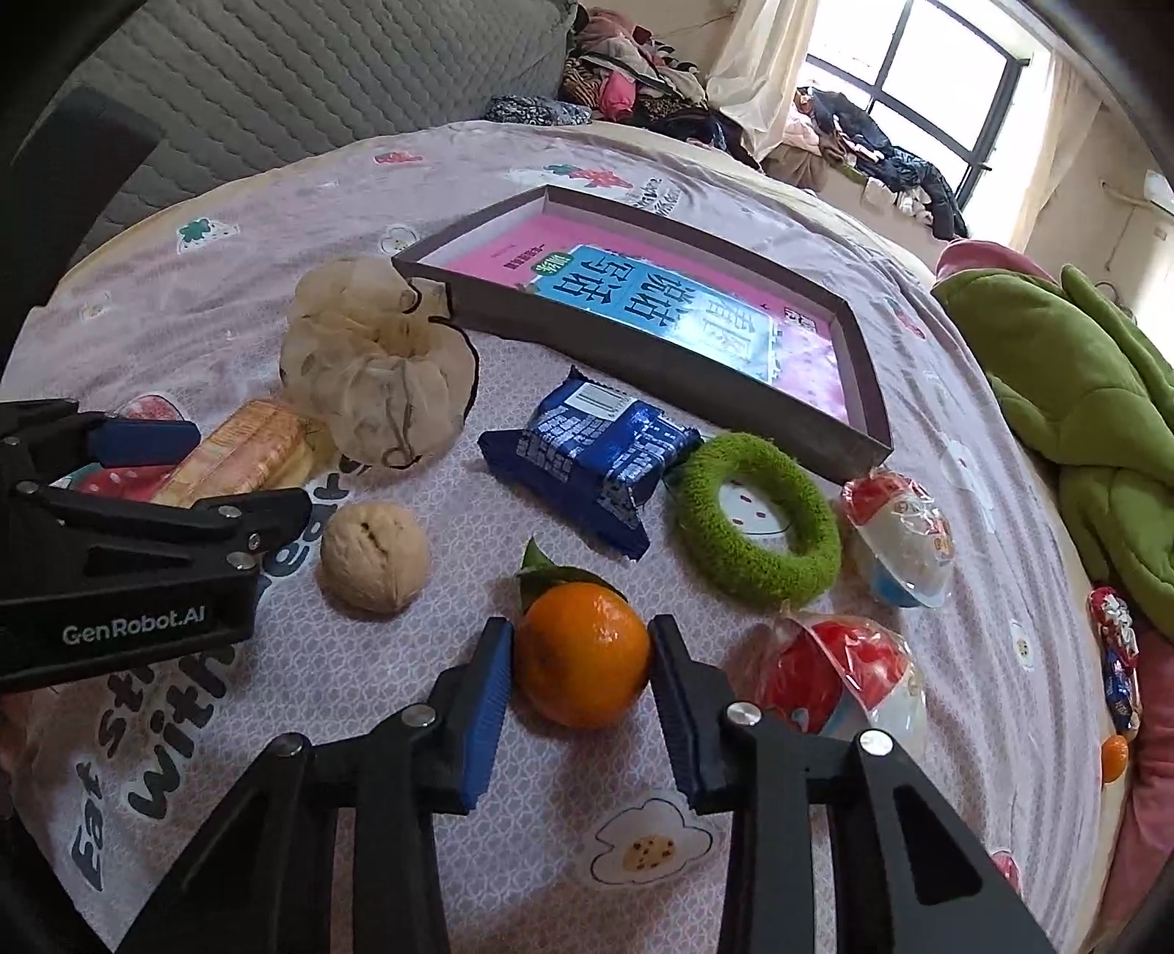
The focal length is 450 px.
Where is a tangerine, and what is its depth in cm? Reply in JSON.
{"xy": [582, 664], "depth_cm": 9.9}
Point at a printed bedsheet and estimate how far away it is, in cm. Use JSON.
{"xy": [697, 889], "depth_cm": 9.1}
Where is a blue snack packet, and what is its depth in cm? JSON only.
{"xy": [591, 459], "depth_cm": 14.5}
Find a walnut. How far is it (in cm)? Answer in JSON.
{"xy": [374, 555], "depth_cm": 11.0}
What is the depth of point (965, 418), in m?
0.325
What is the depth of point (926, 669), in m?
0.150
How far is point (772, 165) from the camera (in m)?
1.722
